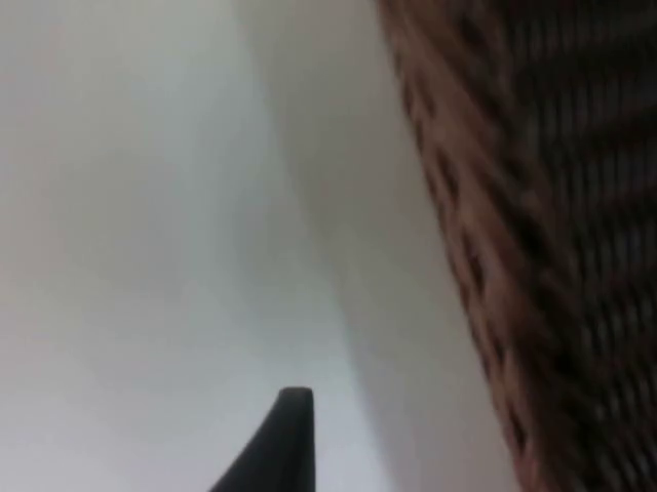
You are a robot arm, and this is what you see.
Pixel 385,368 appears at a camera distance of 18.1 cm.
In this photo, of pixel 487,452 and pixel 110,192, the one closer to the camera is pixel 110,192.
From the viewpoint of this photo, pixel 47,265 is 15.2 cm away.
Looking through the camera, pixel 37,275 is about 15.1 cm away.
From where the picture was taken, pixel 302,90 is about 17.1 cm away.
